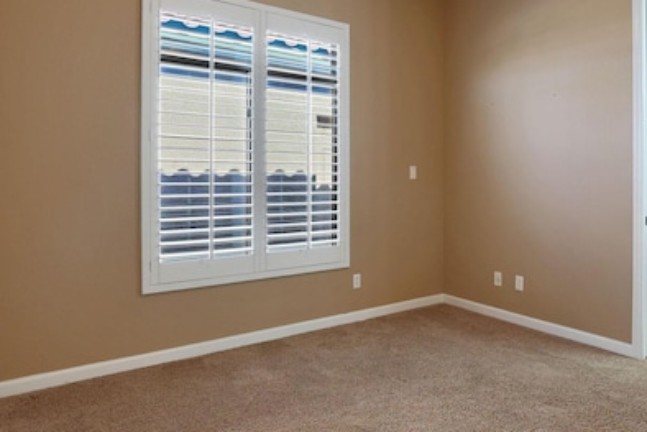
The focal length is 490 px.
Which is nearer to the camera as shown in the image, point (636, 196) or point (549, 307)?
point (636, 196)

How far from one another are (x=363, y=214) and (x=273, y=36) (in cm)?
161

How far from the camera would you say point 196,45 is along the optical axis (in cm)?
328

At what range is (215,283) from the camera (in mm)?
3459

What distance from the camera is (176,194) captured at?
3256mm

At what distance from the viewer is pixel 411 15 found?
436 cm

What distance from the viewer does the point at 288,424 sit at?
98.0 inches

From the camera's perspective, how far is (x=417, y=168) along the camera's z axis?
14.8ft

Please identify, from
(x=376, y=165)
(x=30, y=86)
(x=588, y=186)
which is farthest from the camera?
(x=376, y=165)

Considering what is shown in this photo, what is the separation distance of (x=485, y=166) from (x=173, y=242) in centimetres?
267

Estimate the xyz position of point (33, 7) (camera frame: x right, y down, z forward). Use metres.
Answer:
(-1.63, -1.19, 2.84)

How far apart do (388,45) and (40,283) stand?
10.4ft

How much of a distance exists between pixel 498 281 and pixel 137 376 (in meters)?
2.87

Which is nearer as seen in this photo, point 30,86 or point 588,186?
point 30,86

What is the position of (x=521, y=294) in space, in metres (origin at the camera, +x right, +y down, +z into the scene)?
(1.65, 0.65, 3.94)

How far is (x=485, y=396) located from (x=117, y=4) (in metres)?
3.20

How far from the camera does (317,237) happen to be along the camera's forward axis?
12.8 feet

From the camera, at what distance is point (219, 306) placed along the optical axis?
11.5ft

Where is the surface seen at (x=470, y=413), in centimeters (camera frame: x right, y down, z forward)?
(77, 102, 252)

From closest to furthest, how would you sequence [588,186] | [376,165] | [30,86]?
[30,86] → [588,186] → [376,165]

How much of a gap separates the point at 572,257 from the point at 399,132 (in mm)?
1793

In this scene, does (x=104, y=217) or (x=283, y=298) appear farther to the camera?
(x=283, y=298)

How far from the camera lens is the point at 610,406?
8.30 feet
